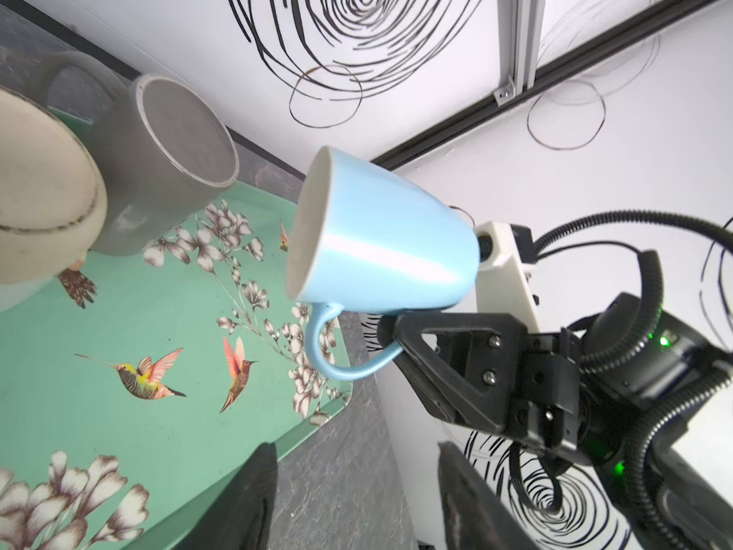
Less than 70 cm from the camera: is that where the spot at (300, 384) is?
yes
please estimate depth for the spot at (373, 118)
roughly 55.9 cm
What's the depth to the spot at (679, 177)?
roughly 49.8 cm
